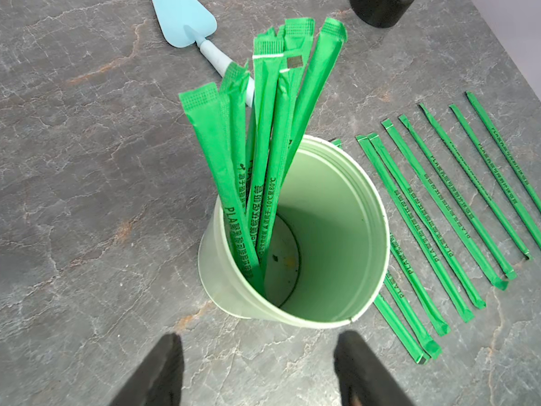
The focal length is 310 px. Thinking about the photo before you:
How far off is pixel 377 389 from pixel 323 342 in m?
0.263

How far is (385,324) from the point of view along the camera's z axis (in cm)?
34.6

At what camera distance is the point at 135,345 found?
27.3 cm

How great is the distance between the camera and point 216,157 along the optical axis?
0.134 metres

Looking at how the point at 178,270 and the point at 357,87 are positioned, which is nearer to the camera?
the point at 178,270

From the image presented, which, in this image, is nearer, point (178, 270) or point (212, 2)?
point (178, 270)

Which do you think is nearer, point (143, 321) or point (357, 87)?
point (143, 321)

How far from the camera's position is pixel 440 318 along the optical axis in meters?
0.363

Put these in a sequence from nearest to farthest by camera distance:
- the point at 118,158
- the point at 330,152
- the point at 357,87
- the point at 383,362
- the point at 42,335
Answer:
the point at 330,152 → the point at 42,335 → the point at 118,158 → the point at 383,362 → the point at 357,87

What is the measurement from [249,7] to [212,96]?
38.0 cm

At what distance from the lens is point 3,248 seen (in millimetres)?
261

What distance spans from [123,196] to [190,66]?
0.561 feet

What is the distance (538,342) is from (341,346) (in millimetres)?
436

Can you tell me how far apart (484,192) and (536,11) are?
1.114ft

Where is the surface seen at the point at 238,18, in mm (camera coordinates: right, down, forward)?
(-44, -240, 406)

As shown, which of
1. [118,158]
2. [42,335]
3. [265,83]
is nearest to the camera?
[265,83]

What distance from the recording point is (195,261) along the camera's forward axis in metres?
0.306

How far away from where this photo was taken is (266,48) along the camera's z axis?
130 millimetres

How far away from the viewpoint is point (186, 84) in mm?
357

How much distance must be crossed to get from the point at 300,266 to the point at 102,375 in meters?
0.193

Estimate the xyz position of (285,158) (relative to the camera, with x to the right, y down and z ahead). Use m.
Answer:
(0.008, -0.024, 0.174)

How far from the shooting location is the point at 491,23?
57.5 centimetres

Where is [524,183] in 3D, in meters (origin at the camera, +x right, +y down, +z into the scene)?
(0.368, -0.028, 0.468)
